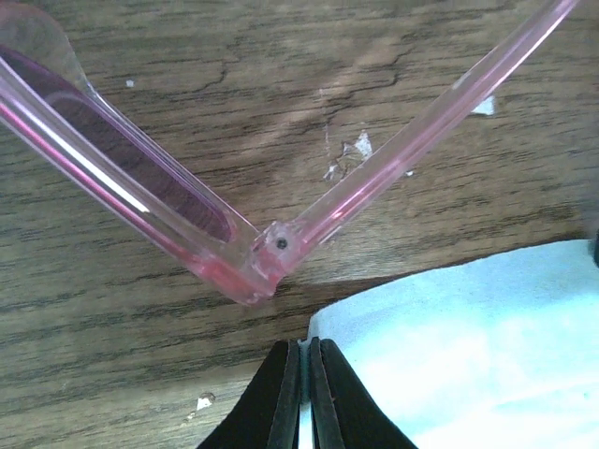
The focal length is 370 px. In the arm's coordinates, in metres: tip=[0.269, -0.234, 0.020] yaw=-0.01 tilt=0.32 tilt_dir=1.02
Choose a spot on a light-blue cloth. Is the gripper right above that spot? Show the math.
Light-blue cloth: at (474, 354)
Spot straight below the gripper: (298, 340)
Offset right in the image: about 0.057 m
Offset up in the image: about -0.010 m
Image right, in the arm's axes = (cos(yaw), sin(yaw)) = (cos(-0.01), sin(-0.01)) = (1.000, -0.010)
Image up, in the arm's axes = (-sin(yaw), cos(yaw)) = (0.010, 1.000)
Move = offset right * image right + offset up * image up = 0.057 * (1.000, -0.010) + (-0.010) * (0.010, 1.000) = (0.057, -0.011) m
New position = tip + move = (0.269, -0.234) + (0.057, -0.011) = (0.326, -0.245) m
Distance to move = sqrt(0.057^2 + (-0.011)^2) = 0.058 m
Lined up (within 0.02 m)? 0.058 >= 0.02, so no
